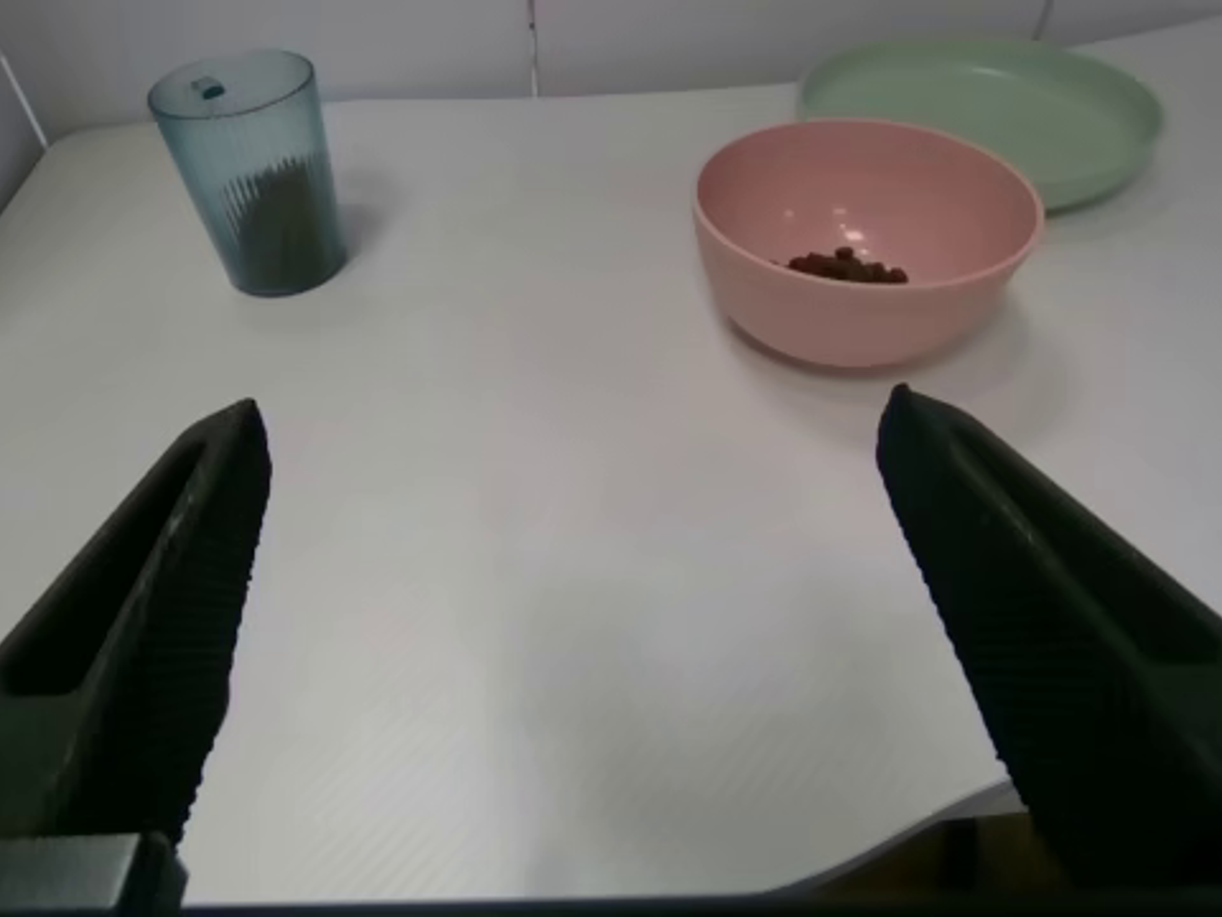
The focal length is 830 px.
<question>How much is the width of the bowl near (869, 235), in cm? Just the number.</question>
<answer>14.1</answer>
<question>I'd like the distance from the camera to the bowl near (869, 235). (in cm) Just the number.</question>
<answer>43.0</answer>
